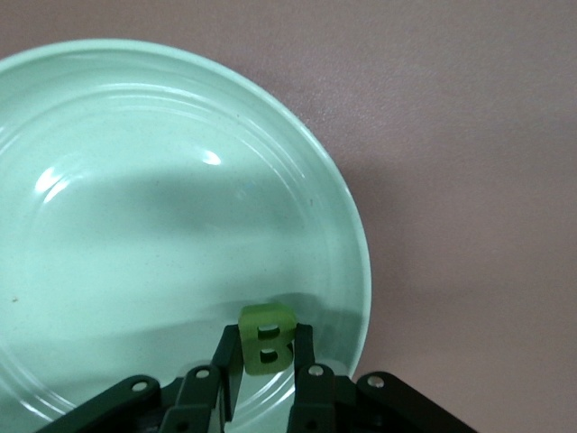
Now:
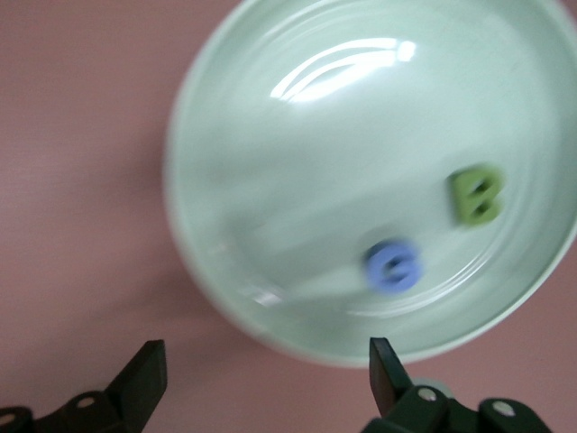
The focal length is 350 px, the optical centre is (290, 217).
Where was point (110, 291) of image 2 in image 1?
out of view
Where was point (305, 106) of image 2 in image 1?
[88, 185]
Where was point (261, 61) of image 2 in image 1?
[43, 127]
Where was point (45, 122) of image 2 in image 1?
out of view
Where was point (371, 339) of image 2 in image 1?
on the gripper
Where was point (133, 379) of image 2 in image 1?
on the gripper
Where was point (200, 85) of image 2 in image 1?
out of view
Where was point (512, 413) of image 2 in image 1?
on the gripper
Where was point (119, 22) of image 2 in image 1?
out of view
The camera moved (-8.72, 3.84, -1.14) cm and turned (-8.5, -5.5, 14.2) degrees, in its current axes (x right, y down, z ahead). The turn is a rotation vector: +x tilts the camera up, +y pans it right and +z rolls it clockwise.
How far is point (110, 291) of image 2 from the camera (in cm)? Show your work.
Match in image 1: out of view, so can't triangulate
Depth ≈ 21.0 cm
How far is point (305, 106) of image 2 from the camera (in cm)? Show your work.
Match in image 1: (88, 185)
Lens distortion: small
With the camera's turn undone = (88, 185) rotated by (8.5, 5.5, -14.2) degrees = (120, 180)
Shift in x = 120 - 305 = -185 px
Pixels from centre = 120 - 290 = -170 px
Depth = (focal length * move right - pixels from centre * move ahead) / shift = (350 * (-8.72) - (-170) * (-1.14)) / (-185) = (-3052 - 193.8) / (-185) = -3245.8 / (-185) = 17.5 cm
